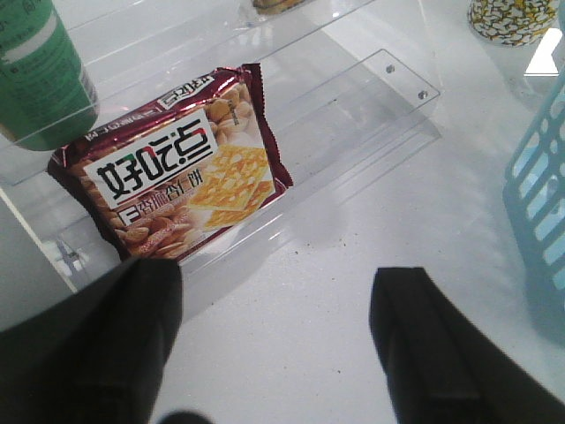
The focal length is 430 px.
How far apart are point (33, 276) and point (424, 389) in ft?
1.165

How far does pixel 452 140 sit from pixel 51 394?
41.5 cm

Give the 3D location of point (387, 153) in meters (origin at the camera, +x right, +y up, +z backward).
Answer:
(0.100, 0.037, -0.413)

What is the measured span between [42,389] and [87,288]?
0.096ft

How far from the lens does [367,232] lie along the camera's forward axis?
1.207 feet

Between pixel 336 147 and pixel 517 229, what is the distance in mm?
169

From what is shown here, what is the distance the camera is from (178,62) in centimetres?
47.7

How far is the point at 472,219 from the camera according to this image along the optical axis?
1.232 ft

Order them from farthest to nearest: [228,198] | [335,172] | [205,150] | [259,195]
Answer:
[335,172]
[259,195]
[228,198]
[205,150]

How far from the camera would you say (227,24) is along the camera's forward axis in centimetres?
51.1

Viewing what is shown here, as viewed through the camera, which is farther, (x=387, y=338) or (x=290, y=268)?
(x=290, y=268)

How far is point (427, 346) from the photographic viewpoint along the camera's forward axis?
8.2 centimetres

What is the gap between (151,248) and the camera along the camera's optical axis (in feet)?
1.002

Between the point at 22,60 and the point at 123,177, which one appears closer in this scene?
the point at 22,60

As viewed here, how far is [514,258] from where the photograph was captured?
0.357 metres

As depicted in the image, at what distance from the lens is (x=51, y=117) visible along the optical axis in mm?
264

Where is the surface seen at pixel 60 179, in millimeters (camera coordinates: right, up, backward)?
(-130, 7, -255)

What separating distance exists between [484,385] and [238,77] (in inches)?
9.81

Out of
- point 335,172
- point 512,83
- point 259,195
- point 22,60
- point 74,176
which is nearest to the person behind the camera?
point 22,60

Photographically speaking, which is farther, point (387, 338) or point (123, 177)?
point (123, 177)

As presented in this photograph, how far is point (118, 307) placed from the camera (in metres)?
0.092

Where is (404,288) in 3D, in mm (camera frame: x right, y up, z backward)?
(29, -23, -102)

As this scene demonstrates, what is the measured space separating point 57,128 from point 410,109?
1.057ft
